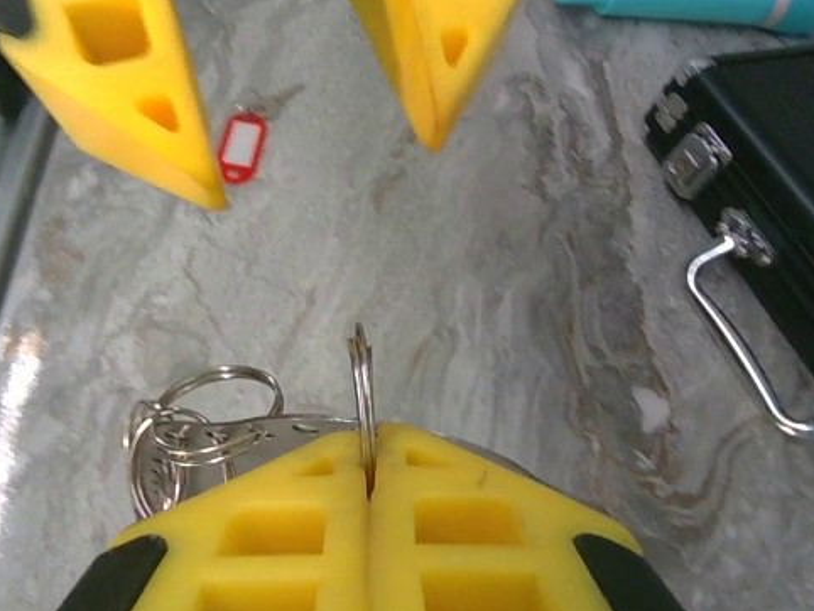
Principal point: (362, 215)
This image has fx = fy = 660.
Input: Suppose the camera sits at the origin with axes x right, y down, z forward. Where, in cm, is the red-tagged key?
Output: (-6.4, -4.4, 36.2)
